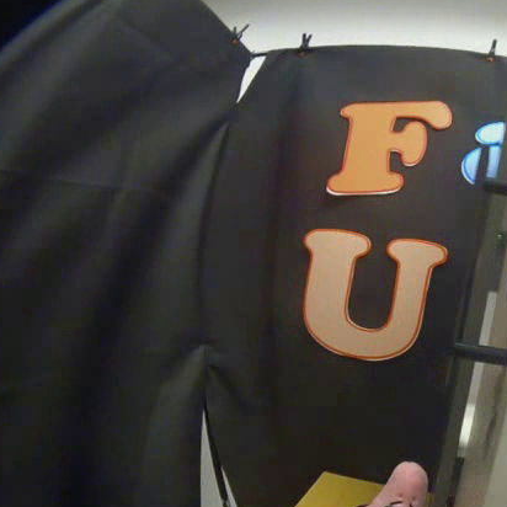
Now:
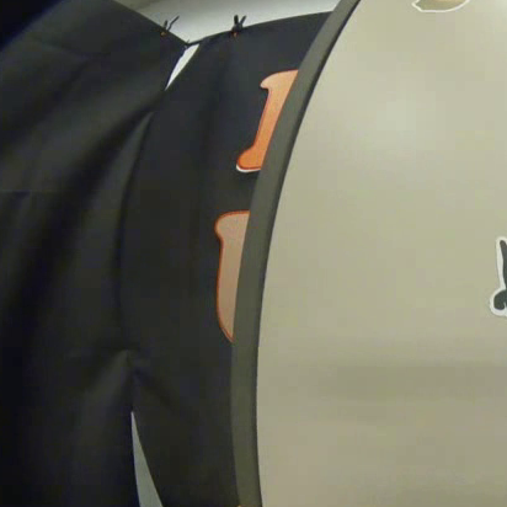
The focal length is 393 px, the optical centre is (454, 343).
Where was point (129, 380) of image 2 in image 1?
[203, 375]
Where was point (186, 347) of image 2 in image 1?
[265, 345]
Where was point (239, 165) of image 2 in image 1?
[329, 187]
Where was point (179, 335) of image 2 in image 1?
[258, 334]
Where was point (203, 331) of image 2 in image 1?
[281, 333]
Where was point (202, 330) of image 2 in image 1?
[280, 331]
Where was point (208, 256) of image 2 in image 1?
[291, 265]
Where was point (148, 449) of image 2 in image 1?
[215, 442]
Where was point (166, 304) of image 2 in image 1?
[247, 306]
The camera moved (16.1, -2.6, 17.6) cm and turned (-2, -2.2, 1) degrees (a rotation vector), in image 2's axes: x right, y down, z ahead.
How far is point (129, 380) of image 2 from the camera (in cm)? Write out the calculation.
Match in image 1: (203, 375)
Lens distortion: too large to triangulate
Depth ~ 66.6 cm
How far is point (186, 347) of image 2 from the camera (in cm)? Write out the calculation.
Match in image 1: (265, 345)
Lens distortion: too large to triangulate
Depth ~ 71.6 cm
